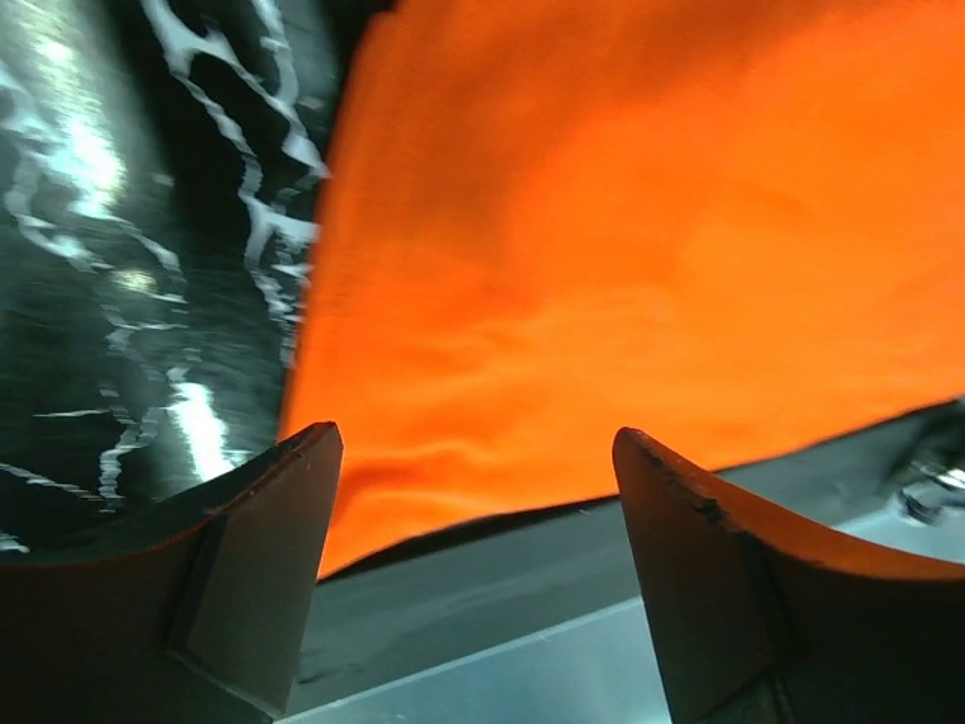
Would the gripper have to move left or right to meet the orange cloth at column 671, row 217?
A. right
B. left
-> A.
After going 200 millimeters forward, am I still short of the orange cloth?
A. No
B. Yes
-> A.
